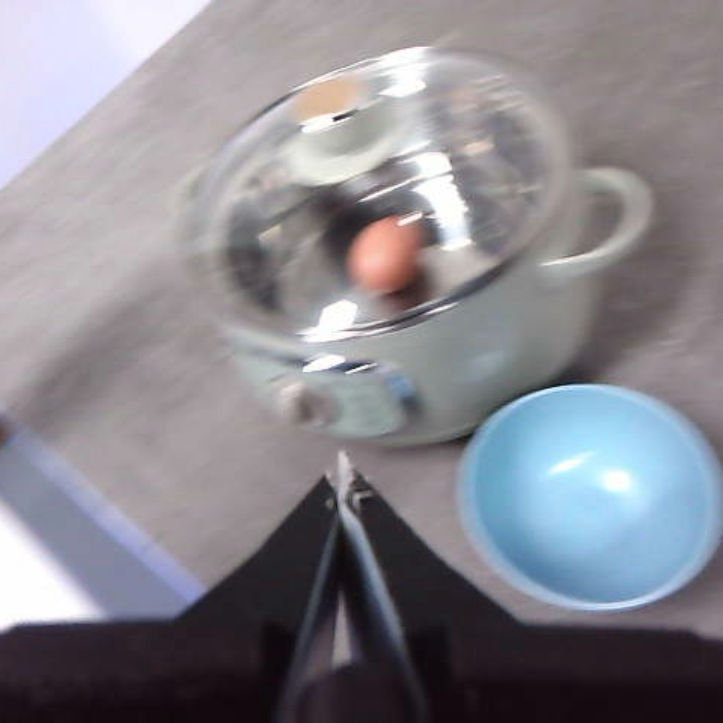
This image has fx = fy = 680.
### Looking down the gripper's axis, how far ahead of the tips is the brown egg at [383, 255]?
31.5 cm forward.

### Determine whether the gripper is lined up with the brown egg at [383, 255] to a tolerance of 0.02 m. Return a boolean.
false

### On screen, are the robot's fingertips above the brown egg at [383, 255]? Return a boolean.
False.

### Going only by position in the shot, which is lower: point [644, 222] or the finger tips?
The finger tips.

